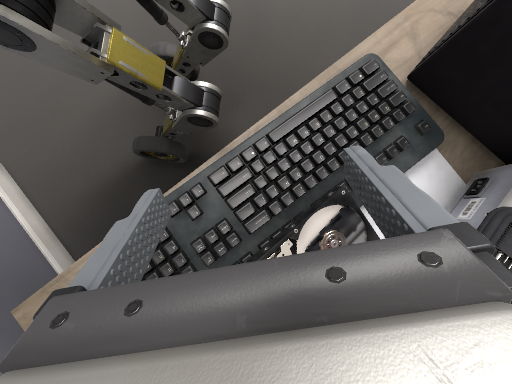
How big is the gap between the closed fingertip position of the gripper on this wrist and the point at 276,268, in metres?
0.093

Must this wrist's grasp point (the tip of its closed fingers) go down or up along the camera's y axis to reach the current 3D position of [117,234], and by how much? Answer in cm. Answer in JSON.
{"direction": "down", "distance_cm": 2.6}

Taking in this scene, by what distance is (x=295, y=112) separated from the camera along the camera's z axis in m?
0.340

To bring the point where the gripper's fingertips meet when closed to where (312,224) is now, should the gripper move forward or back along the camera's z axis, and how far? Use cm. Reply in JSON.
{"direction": "forward", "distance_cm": 14.4}

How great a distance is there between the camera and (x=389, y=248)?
0.060m

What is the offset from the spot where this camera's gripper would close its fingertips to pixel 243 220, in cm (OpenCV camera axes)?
(-1.3, 4.2, 16.2)

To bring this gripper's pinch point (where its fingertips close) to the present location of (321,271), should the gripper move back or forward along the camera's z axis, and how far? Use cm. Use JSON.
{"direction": "back", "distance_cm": 9.3}

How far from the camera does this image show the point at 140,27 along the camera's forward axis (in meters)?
1.146

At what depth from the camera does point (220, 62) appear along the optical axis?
114.7 centimetres

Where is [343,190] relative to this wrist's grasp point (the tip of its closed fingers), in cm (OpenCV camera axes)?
(10.6, 0.4, 14.1)

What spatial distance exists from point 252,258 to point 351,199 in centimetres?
13.7

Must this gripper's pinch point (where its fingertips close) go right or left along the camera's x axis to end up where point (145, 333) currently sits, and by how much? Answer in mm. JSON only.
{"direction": "left", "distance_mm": 22}

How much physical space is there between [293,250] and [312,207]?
0.188 ft

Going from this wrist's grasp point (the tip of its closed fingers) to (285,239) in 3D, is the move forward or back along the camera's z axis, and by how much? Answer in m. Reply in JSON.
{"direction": "forward", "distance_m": 0.134}

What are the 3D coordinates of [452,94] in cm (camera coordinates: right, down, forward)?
(26.1, -12.9, 33.1)

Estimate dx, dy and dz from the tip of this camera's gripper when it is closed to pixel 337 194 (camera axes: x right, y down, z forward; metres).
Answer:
(0.098, 0.009, 0.140)

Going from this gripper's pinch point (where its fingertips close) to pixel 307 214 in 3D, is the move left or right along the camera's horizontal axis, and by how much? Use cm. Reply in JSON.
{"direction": "right", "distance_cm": 6.3}

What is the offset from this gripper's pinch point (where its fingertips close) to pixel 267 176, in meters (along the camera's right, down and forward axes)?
(0.017, -0.014, 0.169)

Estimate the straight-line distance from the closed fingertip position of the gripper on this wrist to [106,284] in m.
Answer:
0.089
